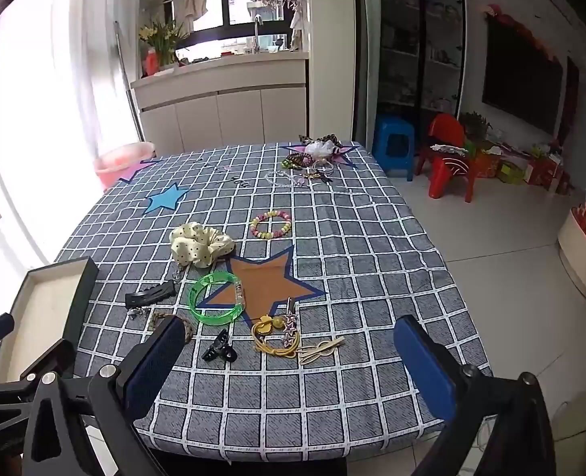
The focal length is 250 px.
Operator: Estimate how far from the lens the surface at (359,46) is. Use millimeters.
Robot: 1118 mm
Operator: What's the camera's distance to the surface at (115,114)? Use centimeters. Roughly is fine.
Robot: 111 cm
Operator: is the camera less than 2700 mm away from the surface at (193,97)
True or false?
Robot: True
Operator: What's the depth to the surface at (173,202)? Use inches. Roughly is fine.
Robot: 19 in
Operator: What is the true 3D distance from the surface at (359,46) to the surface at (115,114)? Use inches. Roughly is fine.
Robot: 61 in
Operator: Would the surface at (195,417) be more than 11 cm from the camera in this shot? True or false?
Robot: True
